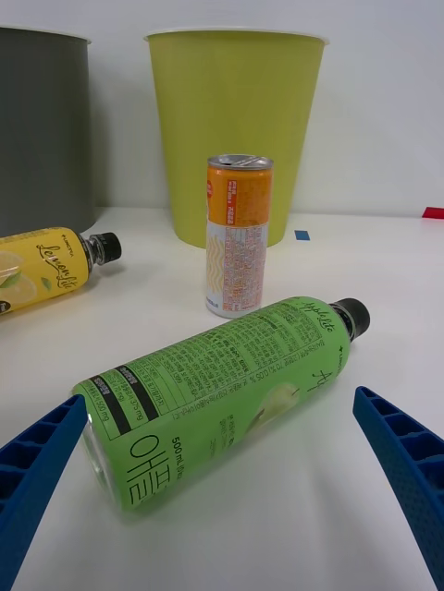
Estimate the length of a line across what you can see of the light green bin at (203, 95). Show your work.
Real size ≈ 16.7 cm
Opposite edges: (162, 138), (303, 138)
Size in pixels = 303 - 162 = 141 px
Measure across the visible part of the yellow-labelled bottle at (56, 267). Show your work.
Real size ≈ 6.1 cm
Opposite edges: (45, 229), (64, 293)
Size in pixels = √((64 - 45)² + (293 - 229)²) = 67 px
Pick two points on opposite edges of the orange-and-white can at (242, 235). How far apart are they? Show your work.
Real size ≈ 4.8 cm
Opposite edges: (207, 235), (266, 236)
Size in pixels = √((266 - 207)² + (236 - 235)²) = 59 px
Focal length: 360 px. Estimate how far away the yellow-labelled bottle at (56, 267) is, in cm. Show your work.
Depth = focal length × real size / size in pixels = 360 × 6.1 / 67 = 32.8 cm
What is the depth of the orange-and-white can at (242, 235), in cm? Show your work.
Depth = focal length × real size / size in pixels = 360 × 4.8 / 59 = 29.3 cm
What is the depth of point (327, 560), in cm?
16.3
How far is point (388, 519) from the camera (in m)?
0.179
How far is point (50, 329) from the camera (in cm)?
30.9
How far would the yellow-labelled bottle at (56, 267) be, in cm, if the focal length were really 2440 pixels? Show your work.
Depth = focal length × real size / size in pixels = 2440 × 6.1 / 67 = 222.1 cm
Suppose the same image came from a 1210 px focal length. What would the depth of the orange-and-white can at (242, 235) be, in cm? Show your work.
Depth = focal length × real size / size in pixels = 1210 × 4.8 / 59 = 98.4 cm
